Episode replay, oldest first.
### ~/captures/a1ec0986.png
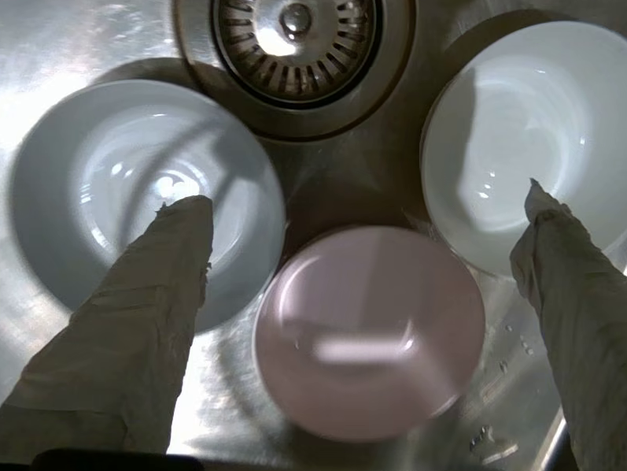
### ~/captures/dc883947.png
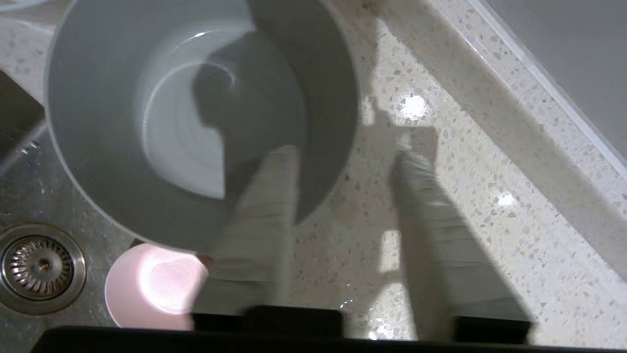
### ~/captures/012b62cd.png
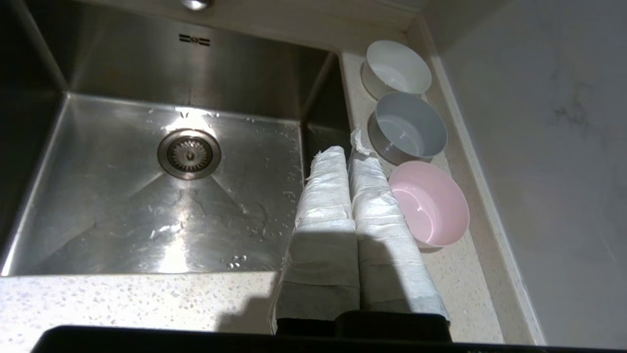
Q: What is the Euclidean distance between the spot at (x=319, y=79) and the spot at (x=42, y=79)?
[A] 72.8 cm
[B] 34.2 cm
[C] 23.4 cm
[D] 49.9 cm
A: D
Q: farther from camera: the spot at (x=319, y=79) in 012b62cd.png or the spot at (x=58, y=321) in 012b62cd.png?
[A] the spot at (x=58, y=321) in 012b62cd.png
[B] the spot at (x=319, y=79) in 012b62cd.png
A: B
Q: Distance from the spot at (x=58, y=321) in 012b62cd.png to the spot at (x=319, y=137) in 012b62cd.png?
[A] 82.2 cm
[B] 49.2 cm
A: B
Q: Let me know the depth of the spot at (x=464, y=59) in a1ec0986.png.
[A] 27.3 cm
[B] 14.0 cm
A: A
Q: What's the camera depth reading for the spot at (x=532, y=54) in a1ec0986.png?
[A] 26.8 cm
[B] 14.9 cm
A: A
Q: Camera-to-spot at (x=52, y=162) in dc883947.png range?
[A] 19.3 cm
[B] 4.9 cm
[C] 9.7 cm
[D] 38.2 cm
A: D
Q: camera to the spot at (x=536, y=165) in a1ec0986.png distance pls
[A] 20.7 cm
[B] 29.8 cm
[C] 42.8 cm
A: B
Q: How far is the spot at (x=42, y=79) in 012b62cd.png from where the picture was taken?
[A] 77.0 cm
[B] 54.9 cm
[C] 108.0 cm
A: B
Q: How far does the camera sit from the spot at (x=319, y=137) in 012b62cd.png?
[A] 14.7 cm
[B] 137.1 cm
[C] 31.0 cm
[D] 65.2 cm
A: D
